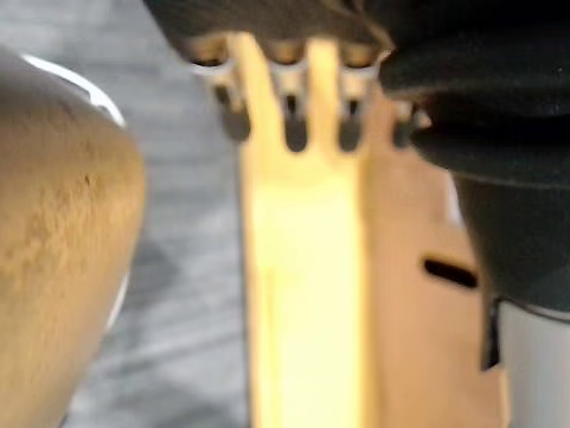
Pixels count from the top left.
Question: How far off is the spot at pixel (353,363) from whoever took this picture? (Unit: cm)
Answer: 50.3 cm.

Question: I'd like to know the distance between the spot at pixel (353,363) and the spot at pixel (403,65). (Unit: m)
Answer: 0.504 m.

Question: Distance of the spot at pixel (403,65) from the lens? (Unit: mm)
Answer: 67 mm.

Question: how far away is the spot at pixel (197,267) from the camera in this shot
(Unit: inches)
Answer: 23.3 in.

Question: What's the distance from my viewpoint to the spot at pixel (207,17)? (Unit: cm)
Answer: 9.3 cm.

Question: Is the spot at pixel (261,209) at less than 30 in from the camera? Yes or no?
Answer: Yes.

